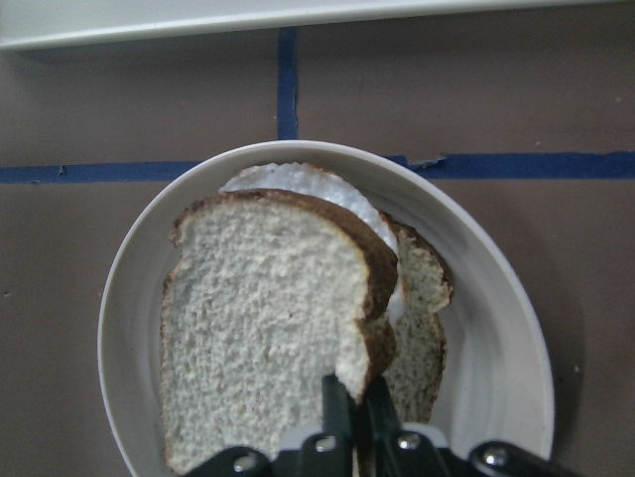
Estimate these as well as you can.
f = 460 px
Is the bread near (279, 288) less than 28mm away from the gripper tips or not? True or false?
False

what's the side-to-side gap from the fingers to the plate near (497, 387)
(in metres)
Right: 0.056m

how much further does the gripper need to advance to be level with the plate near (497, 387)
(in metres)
0.015m

